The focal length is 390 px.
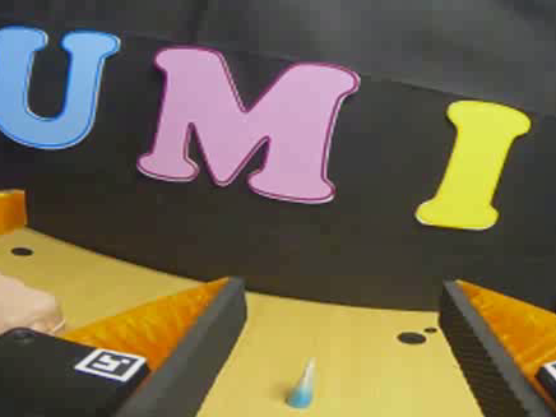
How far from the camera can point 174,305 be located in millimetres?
130

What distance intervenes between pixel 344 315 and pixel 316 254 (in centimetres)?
20.5

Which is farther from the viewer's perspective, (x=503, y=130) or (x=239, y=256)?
(x=239, y=256)

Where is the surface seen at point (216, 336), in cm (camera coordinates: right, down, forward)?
(-2.2, 4.9, 12.1)

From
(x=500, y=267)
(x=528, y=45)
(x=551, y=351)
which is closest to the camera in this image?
(x=551, y=351)

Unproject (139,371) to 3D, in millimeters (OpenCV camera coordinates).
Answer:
(-36, 47, 81)

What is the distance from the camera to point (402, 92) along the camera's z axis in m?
0.62

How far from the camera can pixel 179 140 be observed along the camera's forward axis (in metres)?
0.69

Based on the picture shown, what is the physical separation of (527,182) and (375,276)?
37.1 cm

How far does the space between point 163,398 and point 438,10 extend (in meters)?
0.72

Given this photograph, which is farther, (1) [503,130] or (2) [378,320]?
(2) [378,320]

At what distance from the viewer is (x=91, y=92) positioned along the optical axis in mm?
675

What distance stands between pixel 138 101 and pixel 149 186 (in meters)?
0.19

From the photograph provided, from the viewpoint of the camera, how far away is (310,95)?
2.073 feet

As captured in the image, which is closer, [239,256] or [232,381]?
[232,381]

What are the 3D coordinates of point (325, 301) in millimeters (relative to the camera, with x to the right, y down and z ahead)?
(96, 232, 815)

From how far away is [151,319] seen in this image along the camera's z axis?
0.387 ft

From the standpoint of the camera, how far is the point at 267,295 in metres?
0.83

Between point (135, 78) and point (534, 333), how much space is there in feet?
2.42

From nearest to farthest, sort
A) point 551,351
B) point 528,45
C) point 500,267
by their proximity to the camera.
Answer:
point 551,351 < point 528,45 < point 500,267

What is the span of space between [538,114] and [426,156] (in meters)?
0.25

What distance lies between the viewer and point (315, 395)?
55.1cm

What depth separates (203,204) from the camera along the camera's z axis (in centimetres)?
73.4
